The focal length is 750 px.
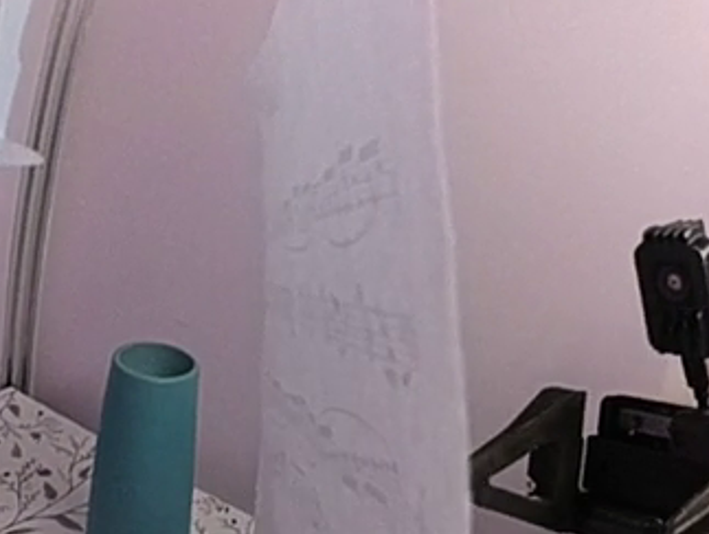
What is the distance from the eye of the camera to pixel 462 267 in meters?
0.706

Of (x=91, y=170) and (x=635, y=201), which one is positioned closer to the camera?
(x=635, y=201)

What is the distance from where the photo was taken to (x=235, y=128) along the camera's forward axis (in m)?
0.772

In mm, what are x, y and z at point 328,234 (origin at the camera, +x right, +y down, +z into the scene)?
(-4, -5, 112)

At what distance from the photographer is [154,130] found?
808mm

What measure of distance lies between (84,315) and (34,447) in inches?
6.92

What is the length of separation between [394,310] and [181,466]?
0.542m

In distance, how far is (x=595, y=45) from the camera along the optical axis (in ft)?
2.089

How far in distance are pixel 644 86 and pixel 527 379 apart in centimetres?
29.7

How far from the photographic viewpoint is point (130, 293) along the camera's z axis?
850 mm

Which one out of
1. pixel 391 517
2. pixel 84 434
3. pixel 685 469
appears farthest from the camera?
pixel 84 434

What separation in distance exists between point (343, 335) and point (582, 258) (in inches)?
23.50

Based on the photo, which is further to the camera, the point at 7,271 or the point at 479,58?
the point at 7,271

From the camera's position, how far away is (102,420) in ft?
1.900

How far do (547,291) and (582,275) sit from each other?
0.036 meters

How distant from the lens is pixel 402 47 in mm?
88

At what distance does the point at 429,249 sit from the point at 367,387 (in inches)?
0.99

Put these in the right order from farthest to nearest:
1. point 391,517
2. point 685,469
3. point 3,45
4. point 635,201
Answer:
1. point 635,201
2. point 685,469
3. point 3,45
4. point 391,517

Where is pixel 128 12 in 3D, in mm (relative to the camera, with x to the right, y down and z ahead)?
(-261, -292, 803)

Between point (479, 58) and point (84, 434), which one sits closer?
point (479, 58)

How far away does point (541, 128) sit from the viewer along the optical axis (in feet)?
2.179

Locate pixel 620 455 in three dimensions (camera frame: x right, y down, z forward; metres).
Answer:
(0.120, 0.085, 0.316)

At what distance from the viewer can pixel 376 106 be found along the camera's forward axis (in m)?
0.095
